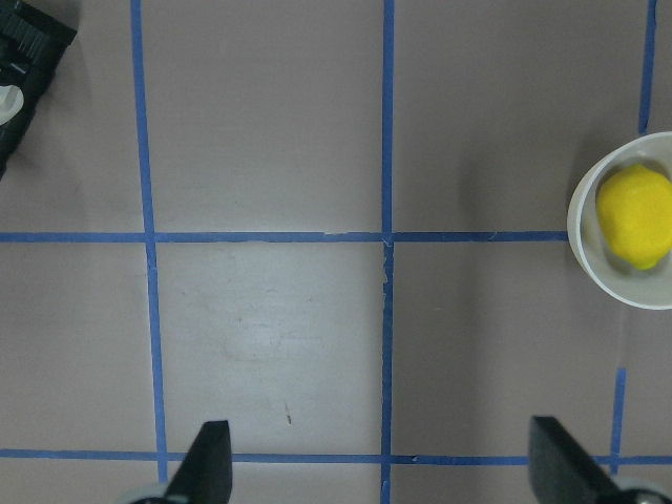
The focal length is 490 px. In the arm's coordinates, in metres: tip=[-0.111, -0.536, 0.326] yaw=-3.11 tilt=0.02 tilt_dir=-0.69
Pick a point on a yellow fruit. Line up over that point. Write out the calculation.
Yellow fruit: at (635, 196)
Where the gripper would land: (359, 278)
Gap right in the picture ≈ 0.240 m
Gap up in the picture ≈ 0.074 m
Picture right, in the arm's axes = (cos(yaw), sin(yaw)) = (cos(-3.11), sin(-3.11)) = (-1.000, -0.032)
Picture up, in the arm's axes = (-sin(yaw), cos(yaw)) = (0.032, -1.000)
Move = gap right · picture right + gap up · picture up = 0.240 · (-1.000, -0.032) + 0.074 · (0.032, -1.000) = (-0.238, -0.082) m
Goal = tip + move = (-0.111, -0.536) + (-0.238, -0.082) = (-0.349, -0.618) m
Distance to move = √((-0.238)² + (-0.082)²) = 0.252 m
Lined up before moving (within 0.02 m)? 0.252 ≥ 0.02, so no
